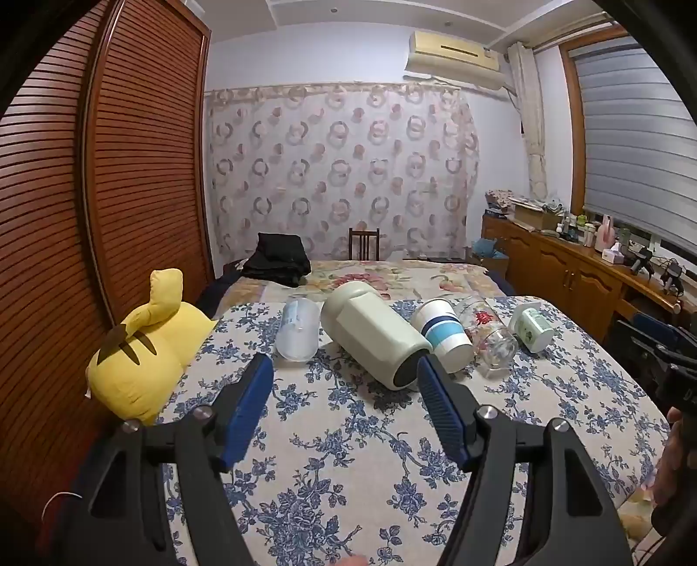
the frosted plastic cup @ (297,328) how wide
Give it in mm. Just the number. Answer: 51
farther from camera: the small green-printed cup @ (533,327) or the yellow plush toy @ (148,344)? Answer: yellow plush toy
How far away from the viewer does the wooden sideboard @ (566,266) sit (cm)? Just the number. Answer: 116.3
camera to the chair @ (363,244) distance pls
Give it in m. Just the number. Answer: 2.180
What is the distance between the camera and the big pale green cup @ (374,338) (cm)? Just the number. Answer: 28.2
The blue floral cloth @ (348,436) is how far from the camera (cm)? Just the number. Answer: 23.3
